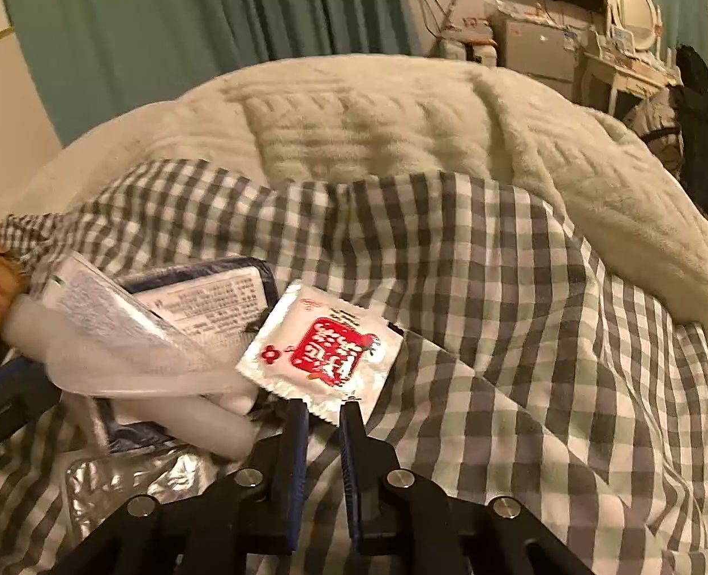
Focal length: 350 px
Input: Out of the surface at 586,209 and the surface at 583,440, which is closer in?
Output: It's the surface at 583,440.
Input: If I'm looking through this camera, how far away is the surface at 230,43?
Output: 1449 mm, roughly.
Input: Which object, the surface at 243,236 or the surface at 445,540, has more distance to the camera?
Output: The surface at 243,236, it's more distant.
